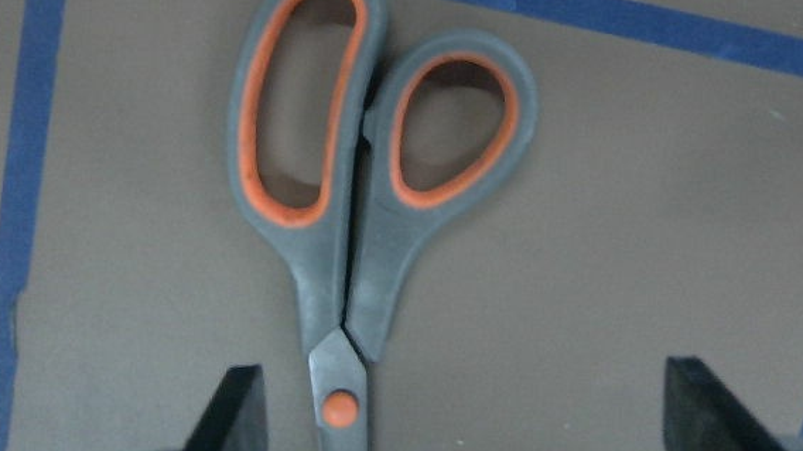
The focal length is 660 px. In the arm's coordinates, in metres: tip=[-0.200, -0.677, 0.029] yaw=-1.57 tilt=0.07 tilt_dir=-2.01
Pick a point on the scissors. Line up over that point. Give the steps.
Scissors: at (344, 318)
Spot straight below the gripper: (447, 327)
Offset right in the image ≈ -0.029 m
Offset up in the image ≈ 0.006 m
Image right, in the arm's axes = (cos(yaw), sin(yaw)) = (cos(-1.57), sin(-1.57)) = (0.001, -1.000)
Image up, in the arm's axes = (-sin(yaw), cos(yaw)) = (1.000, 0.001)
Move = offset right × image right + offset up × image up = -0.029 × (0.001, -1.000) + 0.006 × (1.000, 0.001) = (0.006, 0.029) m
Goal = tip + move = (-0.200, -0.677) + (0.006, 0.029) = (-0.194, -0.648) m
Length of the move = √(0.006² + 0.029²) = 0.030 m
Lined up already (within 0.02 m)? 0.030 ≥ 0.02, so no
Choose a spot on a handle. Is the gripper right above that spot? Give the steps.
Handle: at (310, 235)
Spot straight below the gripper: (447, 327)
Offset right in the image ≈ -0.036 m
Offset up in the image ≈ 0.031 m
Image right, in the arm's axes = (cos(yaw), sin(yaw)) = (cos(-1.57), sin(-1.57)) = (0.001, -1.000)
Image up, in the arm's axes = (-sin(yaw), cos(yaw)) = (1.000, 0.001)
Move = offset right × image right + offset up × image up = -0.036 × (0.001, -1.000) + 0.031 × (1.000, 0.001) = (0.031, 0.036) m
Goal = tip + move = (-0.200, -0.677) + (0.031, 0.036) = (-0.169, -0.641) m
Length of the move = √(0.031² + 0.036²) = 0.048 m
Lined up (within 0.02 m)? 0.048 ≥ 0.02, so no
